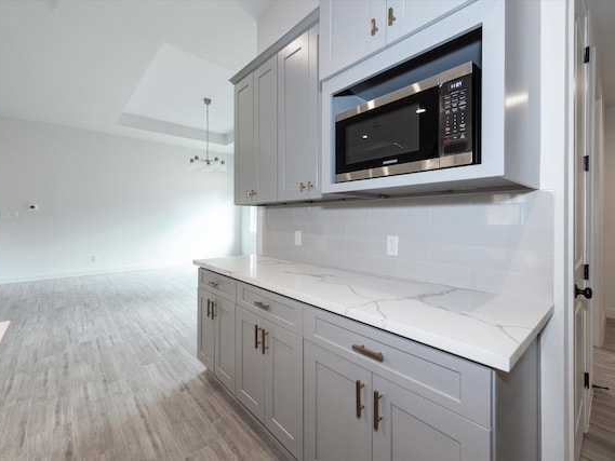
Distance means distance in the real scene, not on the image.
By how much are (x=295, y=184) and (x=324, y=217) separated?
348mm

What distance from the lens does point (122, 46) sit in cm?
318

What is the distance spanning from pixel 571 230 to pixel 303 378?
126 centimetres

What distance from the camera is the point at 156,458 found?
5.10 feet

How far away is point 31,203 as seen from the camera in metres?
5.58

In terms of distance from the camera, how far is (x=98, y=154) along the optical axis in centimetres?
616

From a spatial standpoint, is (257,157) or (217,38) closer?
(257,157)

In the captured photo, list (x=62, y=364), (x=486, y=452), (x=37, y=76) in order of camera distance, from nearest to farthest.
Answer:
(x=486, y=452)
(x=62, y=364)
(x=37, y=76)

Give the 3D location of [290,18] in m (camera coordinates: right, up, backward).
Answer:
(-0.14, 1.72, -2.45)

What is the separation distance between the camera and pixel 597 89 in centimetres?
239

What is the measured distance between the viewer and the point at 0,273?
5331 millimetres

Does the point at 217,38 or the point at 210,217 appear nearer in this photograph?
the point at 217,38

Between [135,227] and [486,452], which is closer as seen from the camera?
[486,452]

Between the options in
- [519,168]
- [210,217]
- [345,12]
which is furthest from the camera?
[210,217]

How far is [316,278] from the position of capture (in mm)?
1703

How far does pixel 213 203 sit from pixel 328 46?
271 inches

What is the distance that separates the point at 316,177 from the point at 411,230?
631 mm

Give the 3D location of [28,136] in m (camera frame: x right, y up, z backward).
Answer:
(-5.00, 1.69, -5.50)

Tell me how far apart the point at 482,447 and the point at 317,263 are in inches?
59.3

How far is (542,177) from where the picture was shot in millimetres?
1195

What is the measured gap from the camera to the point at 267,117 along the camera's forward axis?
2.19 meters

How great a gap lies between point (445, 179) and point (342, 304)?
0.61 metres

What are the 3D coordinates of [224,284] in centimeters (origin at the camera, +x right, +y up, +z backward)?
(-54, -35, -199)
